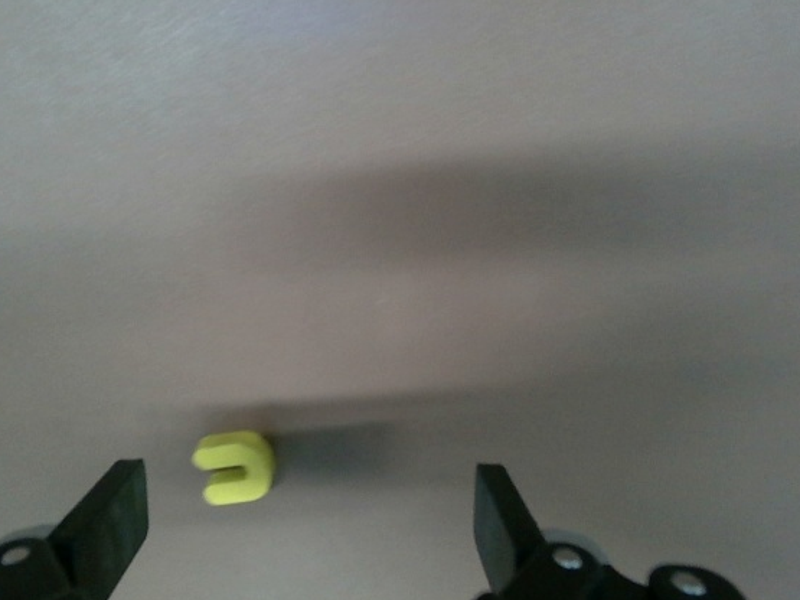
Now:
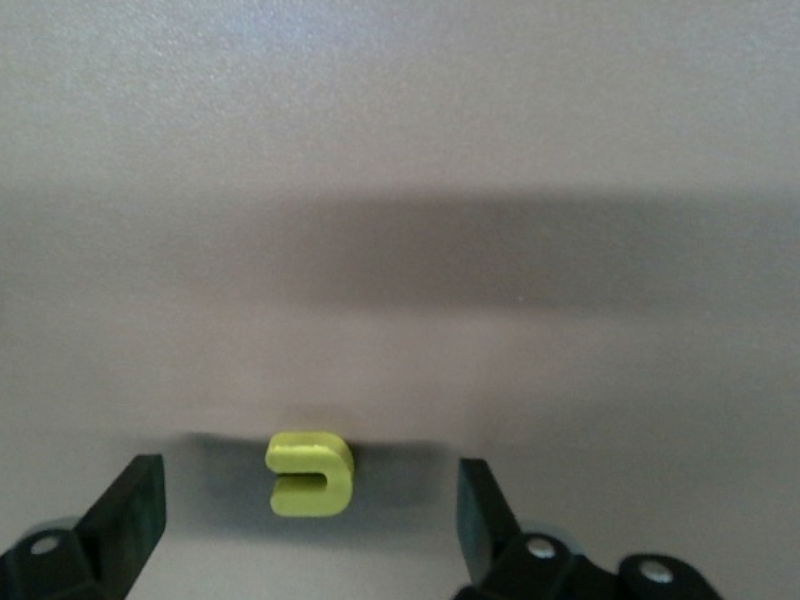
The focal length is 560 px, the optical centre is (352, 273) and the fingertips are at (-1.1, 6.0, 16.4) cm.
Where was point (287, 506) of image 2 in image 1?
[219, 496]
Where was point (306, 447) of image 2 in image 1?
[226, 446]
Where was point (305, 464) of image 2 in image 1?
[227, 460]
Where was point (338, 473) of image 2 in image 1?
[254, 464]
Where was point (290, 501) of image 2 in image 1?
[221, 491]
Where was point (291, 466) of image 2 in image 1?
[217, 463]
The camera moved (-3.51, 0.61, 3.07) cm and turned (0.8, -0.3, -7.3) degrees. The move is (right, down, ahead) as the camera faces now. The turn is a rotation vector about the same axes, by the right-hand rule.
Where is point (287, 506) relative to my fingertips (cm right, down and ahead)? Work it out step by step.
Same point in image 1: (219, 496)
Lens distortion: small
Corrected for the turn = (219, 496) rotated by (-0.8, 0.3, 7.3) degrees = (194, 486)
Disparity in x = 194 - 287 = -93 px
Pixels from centre = 194 - 352 = -158 px
Depth = (focal length * move right - pixels from centre * move ahead) / disparity = (560 * (-3.51) - (-158) * 3.07) / (-93) = (-1965.6 - (-485.06)) / (-93) = -1480.54 / (-93) = 15.9 cm
Right of the camera = (x - centre x) * depth / focal length = (287 - 352) * 15.9 / 560 = -1.8 cm
Down from the camera = (y - centre y) * depth / focal length = (506 - 273) * 15.9 / 560 = 6.6 cm
From the fingertips = (right, down, depth) - fingertips = (-1.8, 6.6, 15.9) - (-1.1, 6.0, 16.4) = (-0.7, 0.6, -0.5) cm
If I closed now, would that point be between the fingertips? yes
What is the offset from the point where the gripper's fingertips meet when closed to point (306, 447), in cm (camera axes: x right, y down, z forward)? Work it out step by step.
Same point in image 1: (226, 446)
Lens distortion: small
Corrected for the turn = (226, 446) rotated by (-0.8, 0.3, 7.3) degrees = (207, 437)
Disparity in x = 207 - 306 = -99 px
Pixels from centre = 207 - 352 = -145 px
Depth = (focal length * move right - pixels from centre * move ahead) / disparity = (560 * (-3.51) - (-145) * 3.07) / (-99) = (-1965.6 - (-445.15)) / (-99) = -1520.45 / (-99) = 15.4 cm
Right of the camera = (x - centre x) * depth / focal length = (306 - 352) * 15.4 / 560 = -1.3 cm
Down from the camera = (y - centre y) * depth / focal length = (447 - 273) * 15.4 / 560 = 4.8 cm
From the fingertips = (right, down, depth) - fingertips = (-1.3, 4.8, 15.4) - (-1.1, 6.0, 16.4) = (-0.2, -1.2, -1.0) cm
If I closed now, would that point be between the fingertips? maybe
